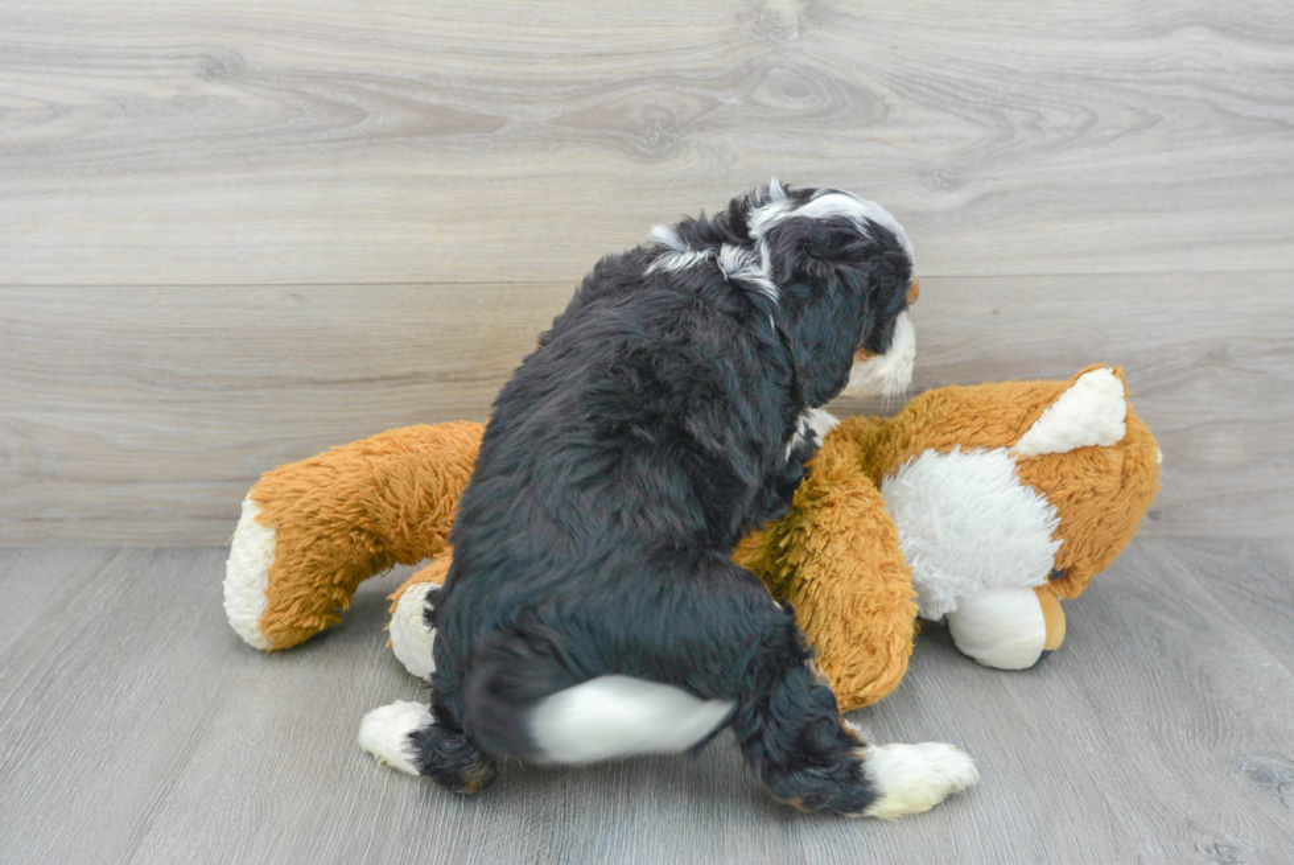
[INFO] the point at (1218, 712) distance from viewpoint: 27.9 in
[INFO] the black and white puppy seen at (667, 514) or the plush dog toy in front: the black and white puppy
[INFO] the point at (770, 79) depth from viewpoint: 31.9 in
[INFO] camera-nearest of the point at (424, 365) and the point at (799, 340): the point at (799, 340)
